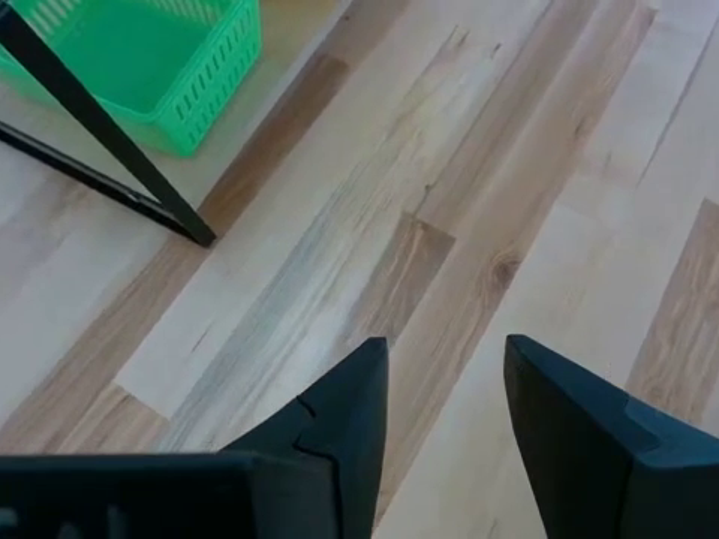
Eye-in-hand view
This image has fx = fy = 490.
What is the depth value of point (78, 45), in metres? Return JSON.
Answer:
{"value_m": 0.343}
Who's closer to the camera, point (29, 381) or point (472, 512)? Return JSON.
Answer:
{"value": "point (472, 512)"}
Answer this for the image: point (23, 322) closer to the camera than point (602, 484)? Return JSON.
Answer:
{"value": false}
